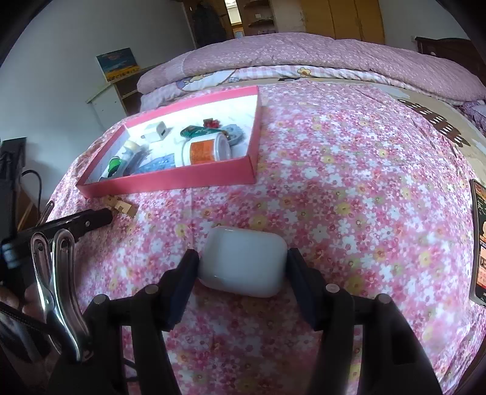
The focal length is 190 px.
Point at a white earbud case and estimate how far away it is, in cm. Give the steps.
Pixel: (243, 261)
Endpoints: (200, 255), (285, 268)
Size in pixels = √((285 - 200)² + (268 - 255)²) = 86 px
Actual size ≈ 5.2 cm
Distance from the camera = focal length × actual size / size in pixels = 190 × 5.2 / 86 = 11.5 cm
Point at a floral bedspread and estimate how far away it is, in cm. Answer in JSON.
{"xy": [349, 182], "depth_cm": 14.6}
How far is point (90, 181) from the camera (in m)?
0.233
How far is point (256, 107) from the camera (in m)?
0.199
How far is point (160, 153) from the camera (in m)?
0.235
